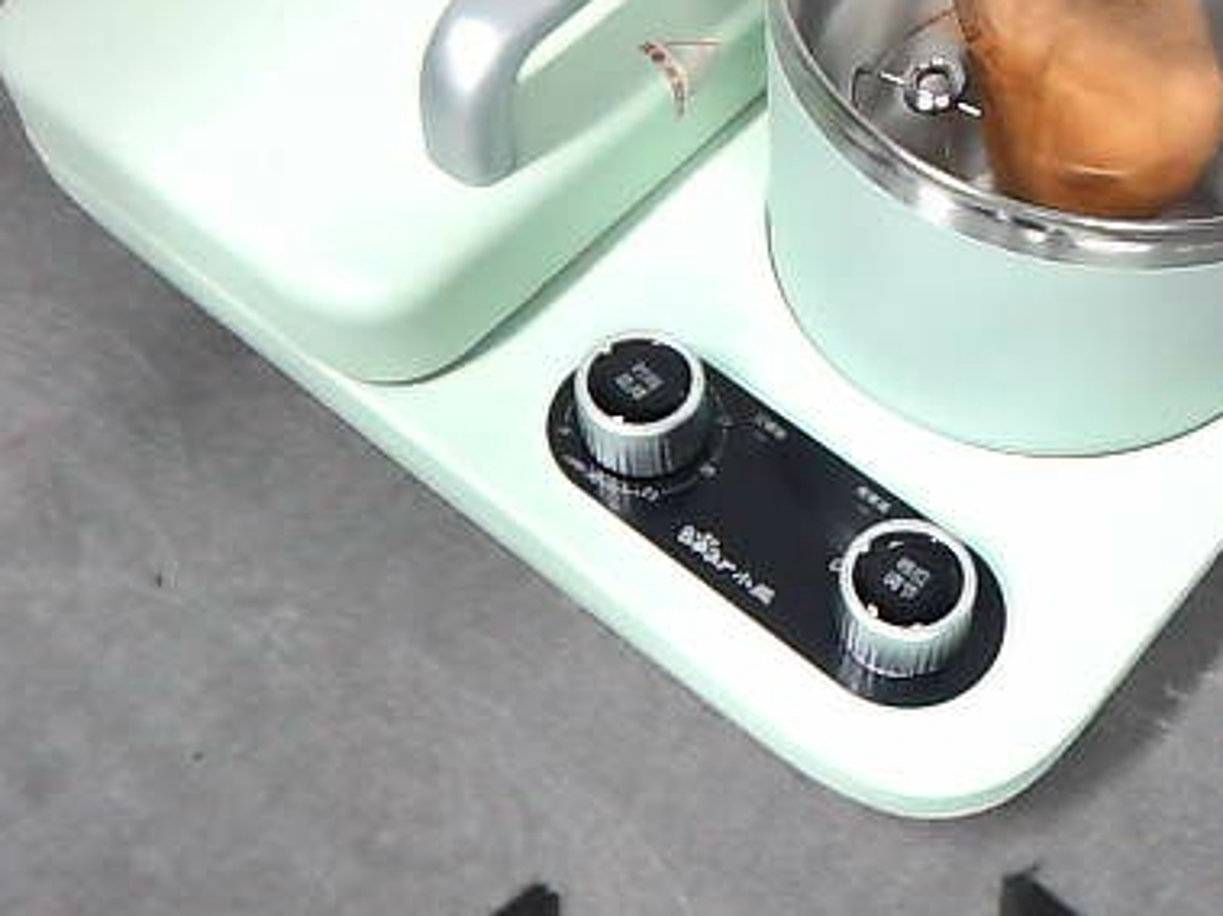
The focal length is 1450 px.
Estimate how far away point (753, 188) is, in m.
0.421
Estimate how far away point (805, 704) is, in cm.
34.8
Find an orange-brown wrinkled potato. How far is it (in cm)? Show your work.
Pixel: (1105, 79)
Edges: (981, 77), (1207, 24)
Apparent span = √((1207 − 981)² + (77 − 24)²) = 232 px
True span ≈ 5.3 cm
Depth = focal length × true span / apparent span = 1450 × 5.3 / 232 = 33.1 cm
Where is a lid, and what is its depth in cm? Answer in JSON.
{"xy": [214, 40], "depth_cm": 39.5}
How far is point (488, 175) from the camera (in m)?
0.372
